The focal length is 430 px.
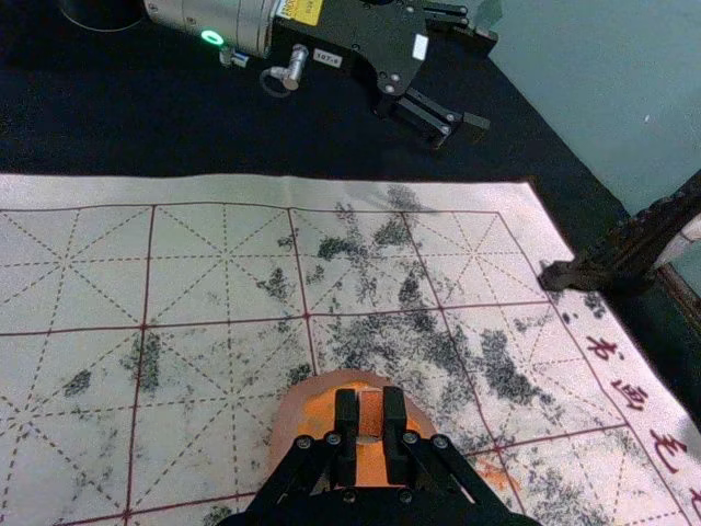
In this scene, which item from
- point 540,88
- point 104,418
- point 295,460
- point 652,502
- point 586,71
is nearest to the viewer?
point 295,460

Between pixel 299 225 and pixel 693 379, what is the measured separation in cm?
31.3

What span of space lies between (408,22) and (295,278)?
18.4 centimetres

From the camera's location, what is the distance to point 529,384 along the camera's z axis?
11.21 inches

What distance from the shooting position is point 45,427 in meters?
0.211

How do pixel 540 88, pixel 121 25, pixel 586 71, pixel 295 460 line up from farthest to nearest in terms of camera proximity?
pixel 540 88 → pixel 586 71 → pixel 121 25 → pixel 295 460

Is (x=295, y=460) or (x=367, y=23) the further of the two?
(x=367, y=23)

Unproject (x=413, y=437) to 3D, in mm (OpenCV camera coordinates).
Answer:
(22, 60, 148)

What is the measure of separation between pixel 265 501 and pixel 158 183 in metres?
0.276

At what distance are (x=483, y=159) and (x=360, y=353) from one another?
27.5 centimetres

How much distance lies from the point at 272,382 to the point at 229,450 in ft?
0.141

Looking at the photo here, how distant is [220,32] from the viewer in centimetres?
26.3

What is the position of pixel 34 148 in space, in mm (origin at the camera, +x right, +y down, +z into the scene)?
(-241, -88, 328)

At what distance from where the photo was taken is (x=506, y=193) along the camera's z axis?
0.419 metres

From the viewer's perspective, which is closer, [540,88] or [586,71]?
[586,71]

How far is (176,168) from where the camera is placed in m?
0.345

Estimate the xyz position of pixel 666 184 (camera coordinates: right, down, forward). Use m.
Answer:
(0.302, -0.075, 0.405)

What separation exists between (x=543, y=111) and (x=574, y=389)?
15.32 inches

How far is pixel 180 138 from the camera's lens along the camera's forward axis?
36.8 centimetres

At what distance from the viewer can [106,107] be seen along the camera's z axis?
37.5 cm

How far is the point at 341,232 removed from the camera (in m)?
0.338

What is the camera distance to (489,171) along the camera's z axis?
43.7 centimetres

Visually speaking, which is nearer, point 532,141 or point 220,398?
point 220,398
